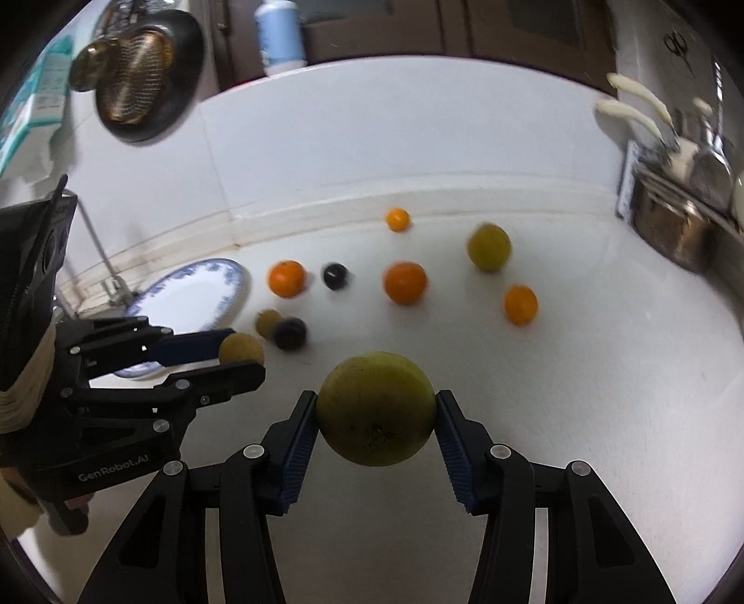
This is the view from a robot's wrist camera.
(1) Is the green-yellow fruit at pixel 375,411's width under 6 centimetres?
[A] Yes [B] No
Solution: A
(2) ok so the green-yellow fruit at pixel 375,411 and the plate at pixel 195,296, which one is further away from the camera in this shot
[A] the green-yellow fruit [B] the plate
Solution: B
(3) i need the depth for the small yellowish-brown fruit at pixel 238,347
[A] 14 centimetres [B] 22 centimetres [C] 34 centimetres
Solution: A
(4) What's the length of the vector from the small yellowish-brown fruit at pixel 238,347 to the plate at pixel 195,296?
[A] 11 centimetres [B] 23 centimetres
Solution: B
